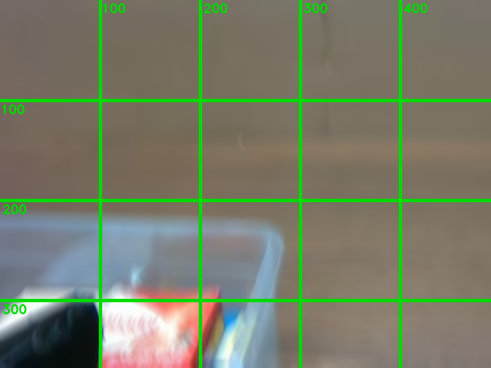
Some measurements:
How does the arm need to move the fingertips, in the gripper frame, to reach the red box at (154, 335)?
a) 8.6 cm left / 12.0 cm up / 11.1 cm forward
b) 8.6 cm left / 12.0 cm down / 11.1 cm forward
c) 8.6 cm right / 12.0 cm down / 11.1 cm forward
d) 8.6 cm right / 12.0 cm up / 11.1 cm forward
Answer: b
